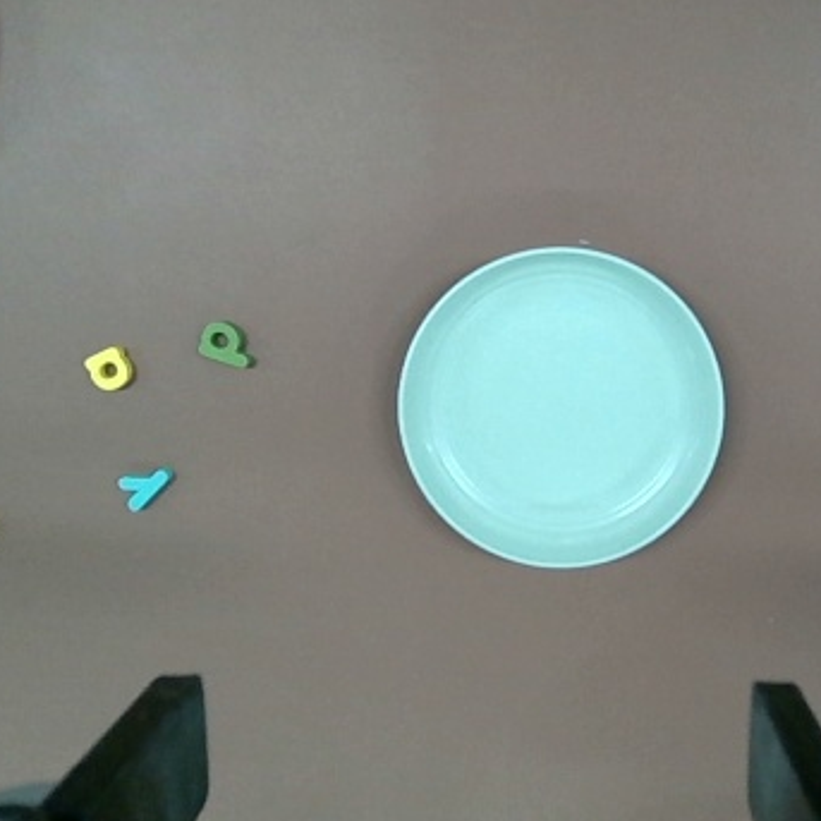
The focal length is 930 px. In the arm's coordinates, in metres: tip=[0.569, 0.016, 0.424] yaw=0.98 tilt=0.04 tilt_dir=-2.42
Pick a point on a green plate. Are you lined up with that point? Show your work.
Green plate: pixel (558, 396)
Where the gripper would land: (547, 388)
Offset right in the image ≈ 0.007 m
Offset up in the image ≈ -0.005 m
Image right, in the arm's axes = (cos(yaw), sin(yaw)) = (cos(0.98), sin(0.98)) = (0.557, 0.830)
Image up, in the arm's axes = (-sin(yaw), cos(yaw)) = (-0.830, 0.557)
Move = offset right · image right + offset up · image up = 0.007 · (0.557, 0.830) + (-0.005) · (-0.830, 0.557) = (0.008, 0.003) m
New position = tip + move = (0.569, 0.016) + (0.008, 0.003) = (0.577, 0.019) m
Distance to move = √(0.008² + 0.003²) = 0.009 m
Lined up (within 0.02 m)? 0.009 < 0.02, so yes
